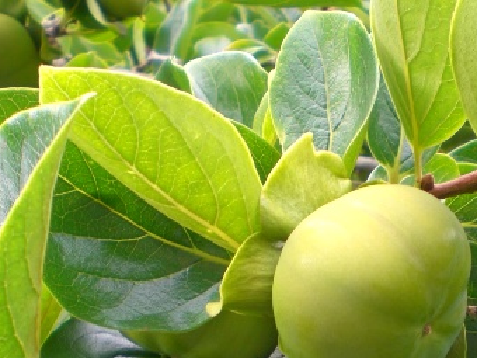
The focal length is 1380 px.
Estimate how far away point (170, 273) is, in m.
0.41
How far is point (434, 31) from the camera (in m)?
0.40
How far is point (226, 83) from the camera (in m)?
0.53
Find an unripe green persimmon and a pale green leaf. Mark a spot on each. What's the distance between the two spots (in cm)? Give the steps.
Unripe green persimmon: pixel (372, 292), depth ≈ 36.6 cm
Pale green leaf: pixel (164, 149), depth ≈ 37.9 cm
Offset in the image plane ≈ 6.9 cm
Depth offset = 37.9 - 36.6 = 1.3 cm
Total distance = sqrt(offset in the image plane^2 + depth offset^2) = sqrt(6.9^2 + 1.3^2) = 7.0 cm
